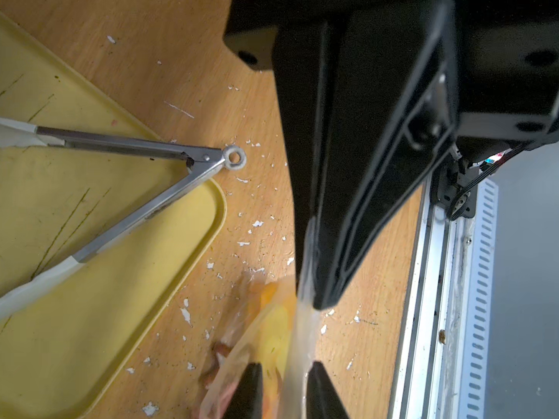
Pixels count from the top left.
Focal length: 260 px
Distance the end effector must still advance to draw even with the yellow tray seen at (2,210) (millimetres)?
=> The yellow tray seen at (2,210) is 122mm ahead.
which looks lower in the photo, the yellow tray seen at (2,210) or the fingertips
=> The fingertips are lower in the photo.
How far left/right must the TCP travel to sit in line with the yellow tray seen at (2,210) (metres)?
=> 0.215m to the left.
